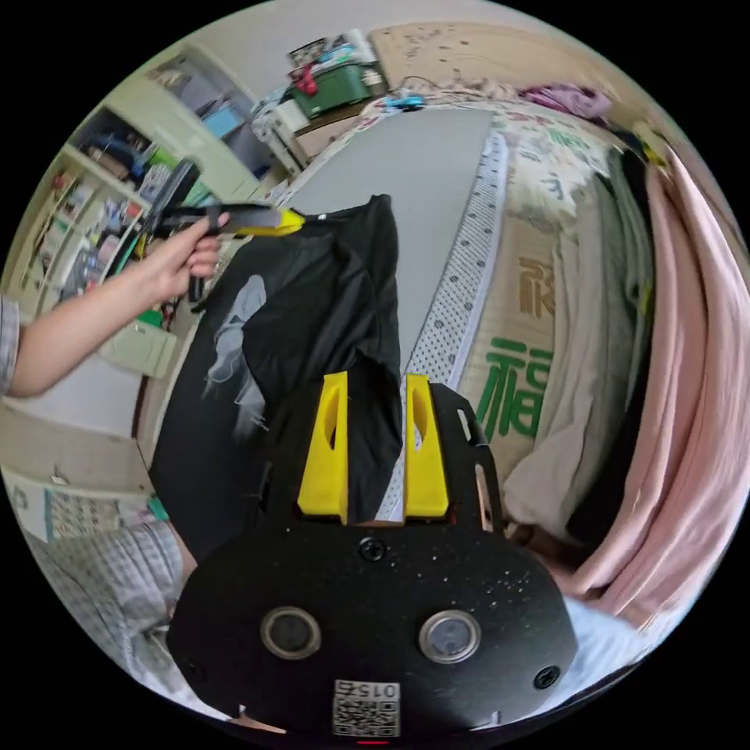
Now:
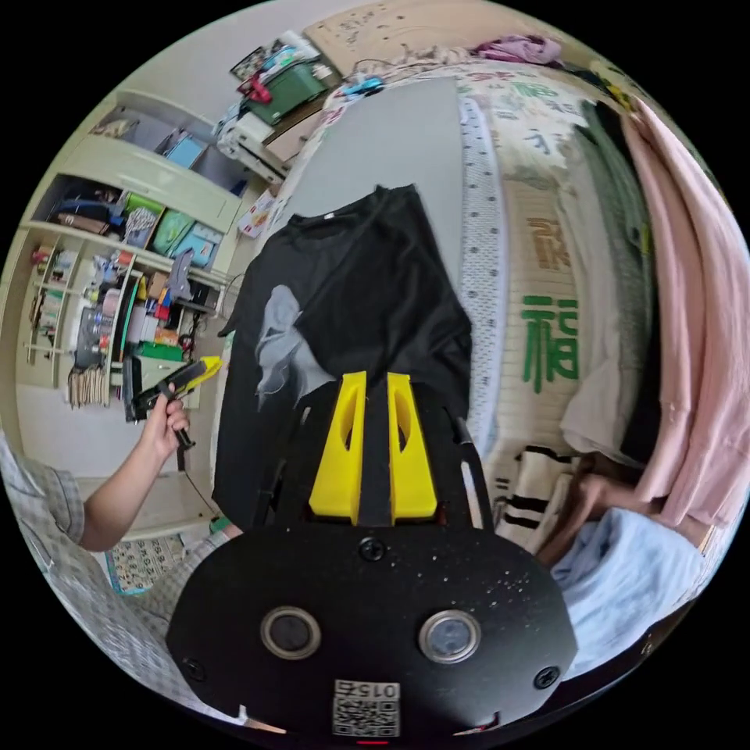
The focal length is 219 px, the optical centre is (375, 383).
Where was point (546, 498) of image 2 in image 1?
hidden
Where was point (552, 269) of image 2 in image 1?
[533, 315]
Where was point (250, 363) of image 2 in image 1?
[208, 347]
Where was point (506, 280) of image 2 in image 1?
[479, 316]
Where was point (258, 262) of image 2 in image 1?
[246, 248]
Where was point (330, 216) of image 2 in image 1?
[323, 217]
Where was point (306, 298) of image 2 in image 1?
[273, 293]
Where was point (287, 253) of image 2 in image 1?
[274, 244]
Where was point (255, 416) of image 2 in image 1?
[198, 402]
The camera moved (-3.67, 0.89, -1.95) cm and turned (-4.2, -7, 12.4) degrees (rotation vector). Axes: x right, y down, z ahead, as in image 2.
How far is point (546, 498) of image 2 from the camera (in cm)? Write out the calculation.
In image 1: hidden, so can't triangulate
Depth ≈ 16.2 cm
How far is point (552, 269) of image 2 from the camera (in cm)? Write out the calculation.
In image 1: (533, 315)
Lens distortion: too large to triangulate
Depth ≈ 19.1 cm
